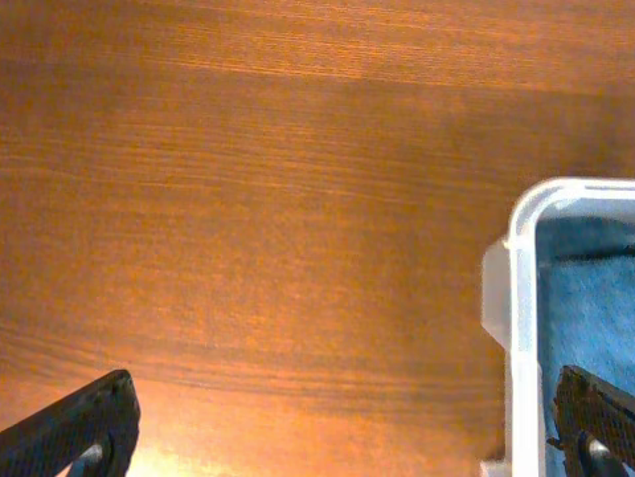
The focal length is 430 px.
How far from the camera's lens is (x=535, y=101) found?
346mm

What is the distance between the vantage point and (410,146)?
1.167 ft

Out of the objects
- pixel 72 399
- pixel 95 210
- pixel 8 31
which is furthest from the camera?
pixel 8 31

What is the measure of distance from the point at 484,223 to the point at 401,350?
123 millimetres

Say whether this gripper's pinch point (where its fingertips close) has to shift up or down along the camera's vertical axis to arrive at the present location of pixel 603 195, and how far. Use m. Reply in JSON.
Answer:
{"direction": "up", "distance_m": 0.055}

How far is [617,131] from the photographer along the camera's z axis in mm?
334

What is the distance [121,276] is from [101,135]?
127 mm

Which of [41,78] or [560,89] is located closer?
[560,89]

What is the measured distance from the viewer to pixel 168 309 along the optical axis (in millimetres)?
367

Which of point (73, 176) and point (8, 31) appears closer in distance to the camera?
point (73, 176)

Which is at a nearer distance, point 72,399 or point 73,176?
point 72,399

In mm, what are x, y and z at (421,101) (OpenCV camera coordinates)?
(89, -116, 359)

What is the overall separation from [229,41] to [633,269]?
0.356 m

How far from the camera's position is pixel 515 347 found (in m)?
0.203

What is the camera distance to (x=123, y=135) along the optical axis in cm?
39.1

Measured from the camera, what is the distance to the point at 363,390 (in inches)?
13.31

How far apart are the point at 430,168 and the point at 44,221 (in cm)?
33.7

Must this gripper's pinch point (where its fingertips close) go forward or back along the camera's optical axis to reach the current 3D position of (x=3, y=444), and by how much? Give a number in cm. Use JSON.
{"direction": "back", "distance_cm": 2.8}

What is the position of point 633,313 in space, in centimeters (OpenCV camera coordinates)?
(16.4, 3.9, 20.9)

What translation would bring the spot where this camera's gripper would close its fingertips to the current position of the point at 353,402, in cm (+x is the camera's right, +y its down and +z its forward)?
(2.3, 9.5, 24.3)

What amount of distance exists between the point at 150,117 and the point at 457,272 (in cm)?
29.6

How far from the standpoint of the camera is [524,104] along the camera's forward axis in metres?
0.347

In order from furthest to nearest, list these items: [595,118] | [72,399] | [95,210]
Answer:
[95,210] → [595,118] → [72,399]

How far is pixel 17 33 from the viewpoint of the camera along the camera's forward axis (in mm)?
416

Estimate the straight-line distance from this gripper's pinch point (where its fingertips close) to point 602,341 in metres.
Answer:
0.184

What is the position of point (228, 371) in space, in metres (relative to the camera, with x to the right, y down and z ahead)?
(-0.072, 0.108, 0.354)

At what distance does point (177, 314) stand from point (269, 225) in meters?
0.105
